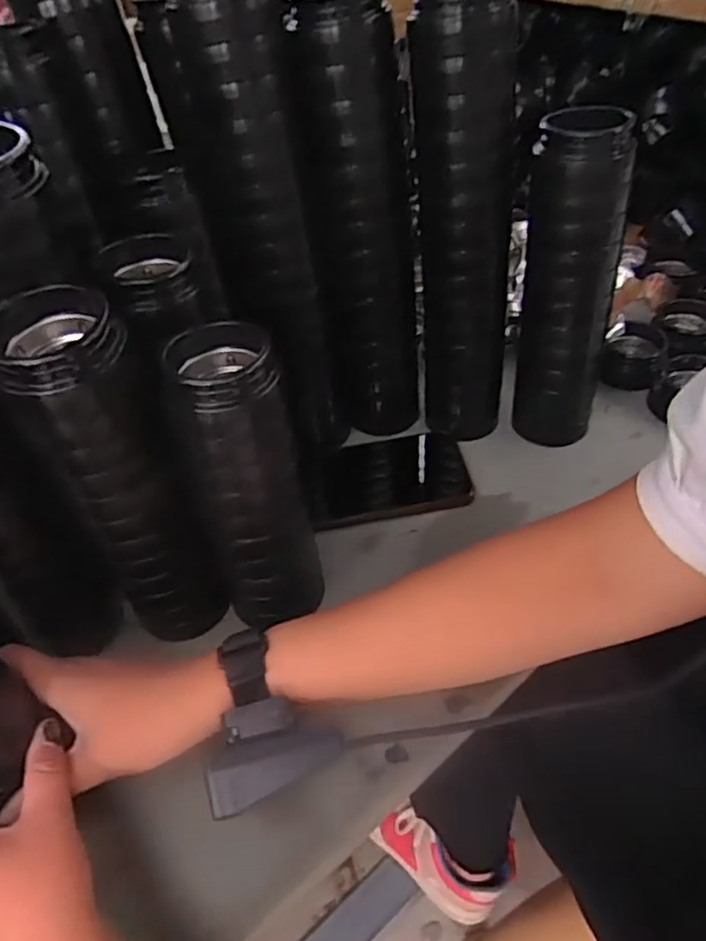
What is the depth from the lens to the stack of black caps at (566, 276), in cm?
48.0
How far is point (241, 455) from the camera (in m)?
0.357
